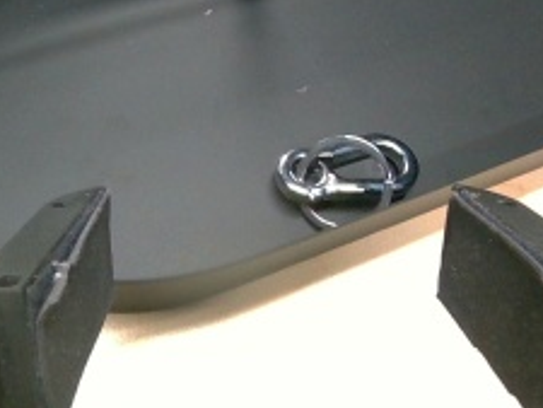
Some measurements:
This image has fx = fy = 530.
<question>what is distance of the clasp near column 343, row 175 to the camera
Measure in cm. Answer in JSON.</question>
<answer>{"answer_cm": 17.4}</answer>
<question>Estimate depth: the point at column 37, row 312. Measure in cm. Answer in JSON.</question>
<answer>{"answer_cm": 6.4}</answer>
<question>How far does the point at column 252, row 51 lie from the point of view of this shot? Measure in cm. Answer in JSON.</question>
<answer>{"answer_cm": 19.4}</answer>
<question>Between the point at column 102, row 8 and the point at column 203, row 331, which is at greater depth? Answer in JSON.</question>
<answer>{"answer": "point at column 102, row 8"}</answer>
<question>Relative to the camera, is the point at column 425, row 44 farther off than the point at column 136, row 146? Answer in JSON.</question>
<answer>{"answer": true}</answer>
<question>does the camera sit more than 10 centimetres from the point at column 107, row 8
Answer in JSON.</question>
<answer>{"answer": true}</answer>
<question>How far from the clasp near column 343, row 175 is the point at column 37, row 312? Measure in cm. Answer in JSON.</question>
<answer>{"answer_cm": 12.4}</answer>
